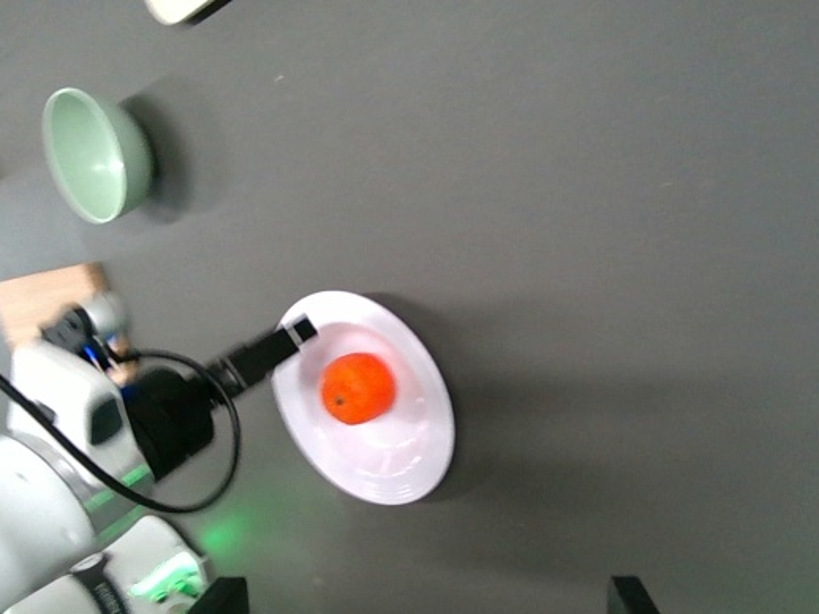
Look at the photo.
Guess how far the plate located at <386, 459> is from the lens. I'd estimate 60.5 cm.
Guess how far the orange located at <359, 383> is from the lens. I'd estimate 54.6 cm.
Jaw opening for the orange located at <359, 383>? Probably around 6.8 cm.
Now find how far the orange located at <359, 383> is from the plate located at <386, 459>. I'd say 9.7 cm.
